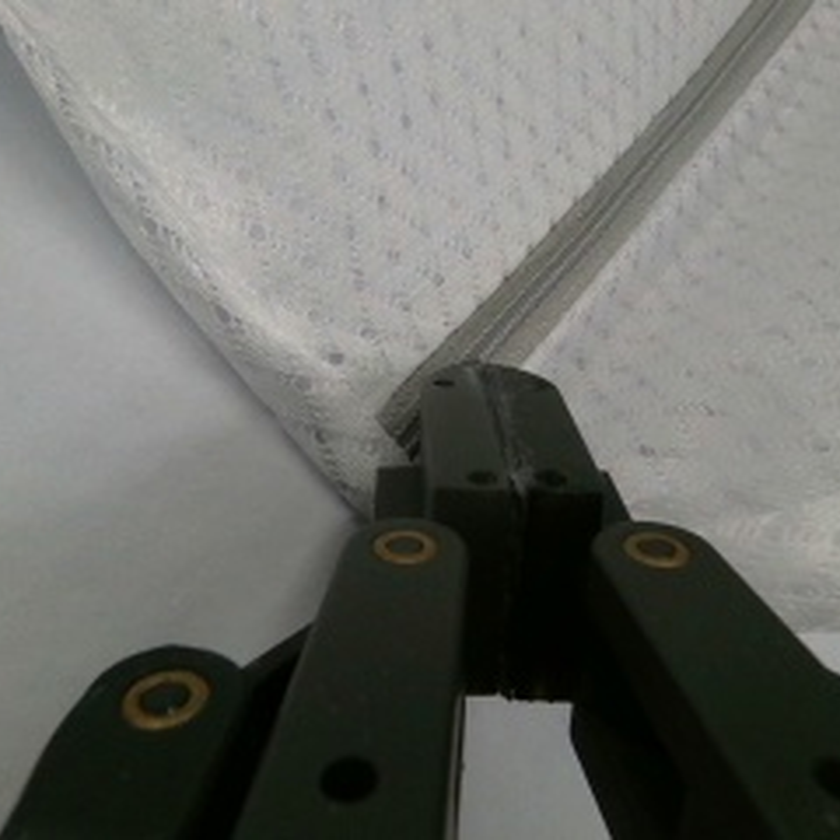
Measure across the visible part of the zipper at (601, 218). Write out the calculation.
Actual size: about 1.1 cm
Opposite edges: (580, 199), (624, 239)
Size in pixels = sqrt((624 - 580)^2 + (239 - 199)^2) = 59 px
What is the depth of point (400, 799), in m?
0.047
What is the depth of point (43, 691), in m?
0.086
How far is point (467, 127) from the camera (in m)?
0.122
